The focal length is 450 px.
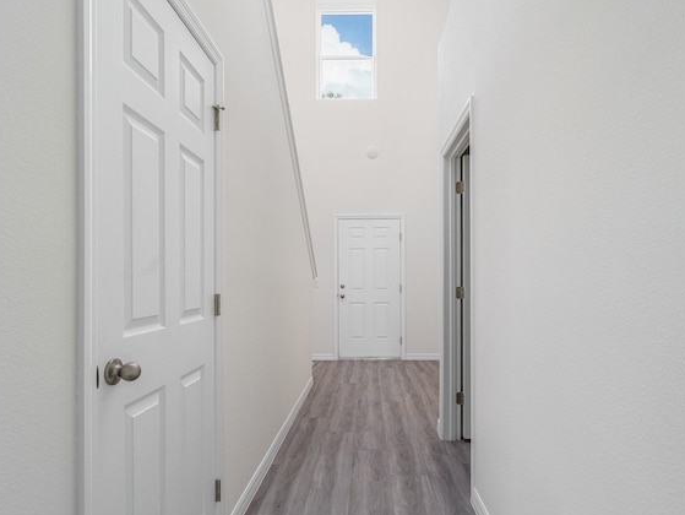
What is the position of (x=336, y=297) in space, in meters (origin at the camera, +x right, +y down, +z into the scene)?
(-0.08, 0.54, 6.10)

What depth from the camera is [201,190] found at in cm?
168

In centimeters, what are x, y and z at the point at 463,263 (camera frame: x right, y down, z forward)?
(83, 4, 305)

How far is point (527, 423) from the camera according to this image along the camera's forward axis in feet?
4.87

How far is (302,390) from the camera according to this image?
390 cm

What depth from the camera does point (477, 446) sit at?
2.13 m

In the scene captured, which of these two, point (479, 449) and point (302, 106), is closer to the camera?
point (479, 449)

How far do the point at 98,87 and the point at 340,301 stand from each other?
205 inches

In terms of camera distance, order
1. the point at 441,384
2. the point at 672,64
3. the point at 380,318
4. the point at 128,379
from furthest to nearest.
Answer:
the point at 380,318, the point at 441,384, the point at 128,379, the point at 672,64

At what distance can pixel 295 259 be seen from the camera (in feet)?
11.6

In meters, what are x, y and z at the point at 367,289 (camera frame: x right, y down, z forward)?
(0.34, 0.44, 6.11)

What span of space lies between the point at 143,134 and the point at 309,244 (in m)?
2.88

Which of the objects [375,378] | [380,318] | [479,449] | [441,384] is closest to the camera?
[479,449]

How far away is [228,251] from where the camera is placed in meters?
1.98

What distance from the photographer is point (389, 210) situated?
605cm

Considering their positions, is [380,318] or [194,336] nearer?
[194,336]

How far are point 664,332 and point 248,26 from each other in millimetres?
2278

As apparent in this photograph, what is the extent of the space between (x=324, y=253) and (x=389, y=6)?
353 cm

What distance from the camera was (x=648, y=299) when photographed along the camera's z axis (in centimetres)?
84

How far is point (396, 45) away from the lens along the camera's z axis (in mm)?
6122

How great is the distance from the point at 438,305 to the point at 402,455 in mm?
3392

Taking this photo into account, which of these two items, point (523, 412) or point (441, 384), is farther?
point (441, 384)

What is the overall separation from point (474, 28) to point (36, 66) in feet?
6.39
